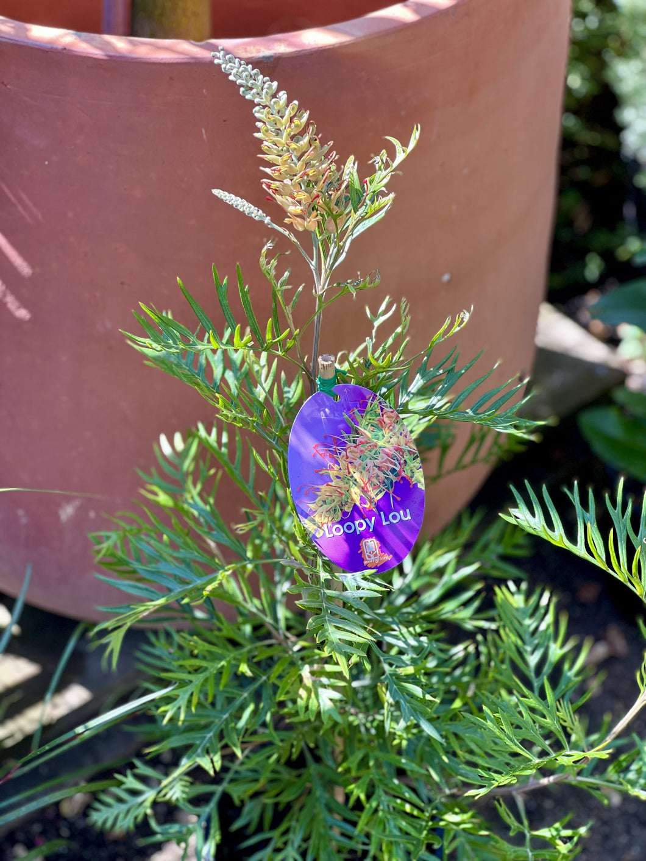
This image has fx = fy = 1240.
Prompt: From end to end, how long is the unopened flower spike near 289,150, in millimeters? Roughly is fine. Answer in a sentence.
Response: It's 128 millimetres long.

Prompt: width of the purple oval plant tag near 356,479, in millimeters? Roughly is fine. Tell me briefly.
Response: Somewhere near 88 millimetres.

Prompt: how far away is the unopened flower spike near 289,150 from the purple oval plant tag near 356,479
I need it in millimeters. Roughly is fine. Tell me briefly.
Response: About 218 millimetres apart.

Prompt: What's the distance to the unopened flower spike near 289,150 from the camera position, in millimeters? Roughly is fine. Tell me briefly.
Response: Estimated at 745 millimetres.

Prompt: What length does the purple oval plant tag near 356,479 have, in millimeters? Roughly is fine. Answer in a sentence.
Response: It comes to about 126 millimetres.

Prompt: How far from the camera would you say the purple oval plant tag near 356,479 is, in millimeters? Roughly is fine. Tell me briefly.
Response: Roughly 819 millimetres.

